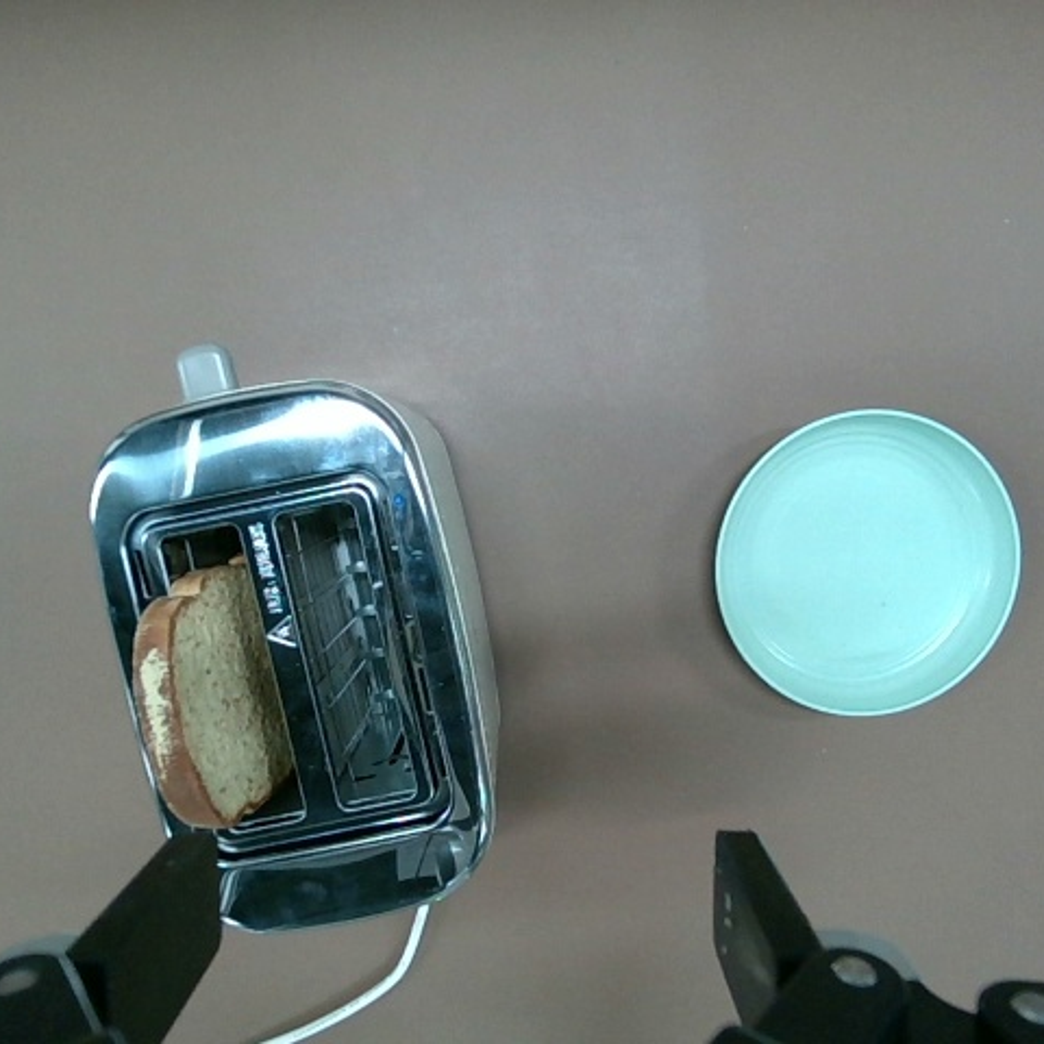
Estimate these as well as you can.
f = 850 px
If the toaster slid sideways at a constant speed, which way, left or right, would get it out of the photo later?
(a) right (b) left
(a) right
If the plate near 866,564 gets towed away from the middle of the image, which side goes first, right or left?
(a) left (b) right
(b) right
